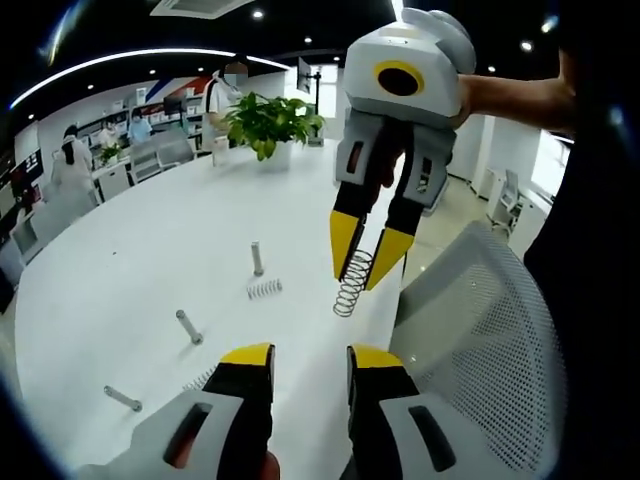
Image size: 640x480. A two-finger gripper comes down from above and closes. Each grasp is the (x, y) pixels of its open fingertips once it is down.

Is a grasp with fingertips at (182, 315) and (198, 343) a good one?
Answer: Yes

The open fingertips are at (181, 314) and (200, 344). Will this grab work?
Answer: Yes

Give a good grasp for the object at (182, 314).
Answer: [[175, 340], [205, 318]]

